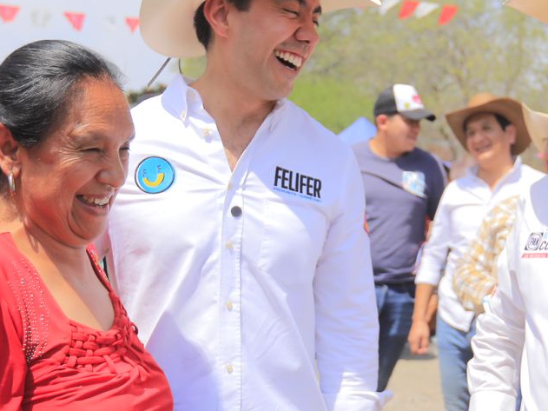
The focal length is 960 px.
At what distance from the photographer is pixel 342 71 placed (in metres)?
35.0

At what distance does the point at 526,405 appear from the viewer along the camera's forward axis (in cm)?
203

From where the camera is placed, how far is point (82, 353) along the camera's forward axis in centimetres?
179

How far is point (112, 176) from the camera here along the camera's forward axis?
1.93 meters

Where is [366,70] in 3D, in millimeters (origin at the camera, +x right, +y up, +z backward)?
(3362, 4800, -34724)

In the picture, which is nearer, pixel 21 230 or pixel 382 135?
pixel 21 230

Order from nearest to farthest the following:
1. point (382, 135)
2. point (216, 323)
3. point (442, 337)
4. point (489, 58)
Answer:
point (216, 323)
point (442, 337)
point (382, 135)
point (489, 58)

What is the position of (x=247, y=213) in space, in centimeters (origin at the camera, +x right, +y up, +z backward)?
(-6, -2, -237)

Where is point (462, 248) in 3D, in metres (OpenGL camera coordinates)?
(1.05, -0.24, -5.26)

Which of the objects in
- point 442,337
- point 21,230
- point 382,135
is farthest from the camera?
point 382,135

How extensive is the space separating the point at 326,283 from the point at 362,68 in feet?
108

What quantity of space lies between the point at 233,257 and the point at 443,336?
296cm

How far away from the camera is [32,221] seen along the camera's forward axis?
6.21 feet

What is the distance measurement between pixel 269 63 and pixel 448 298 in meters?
2.93

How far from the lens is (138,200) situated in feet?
7.72

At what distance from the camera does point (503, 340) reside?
2.28m

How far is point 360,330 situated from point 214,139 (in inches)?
25.4

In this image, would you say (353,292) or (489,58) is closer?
(353,292)

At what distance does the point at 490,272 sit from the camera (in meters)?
4.48

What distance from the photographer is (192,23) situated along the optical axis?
8.97 ft

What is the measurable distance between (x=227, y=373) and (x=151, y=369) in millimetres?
394

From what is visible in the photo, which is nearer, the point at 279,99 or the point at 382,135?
the point at 279,99

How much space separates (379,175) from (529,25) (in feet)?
84.9
